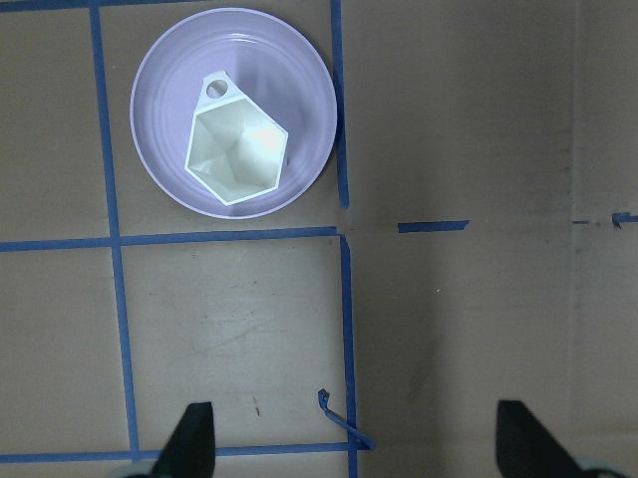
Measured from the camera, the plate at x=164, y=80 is 0.45 m away.
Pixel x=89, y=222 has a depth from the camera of 0.48 m.
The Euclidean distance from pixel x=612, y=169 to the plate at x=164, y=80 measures 0.46 m.
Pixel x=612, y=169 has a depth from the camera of 0.47 m.
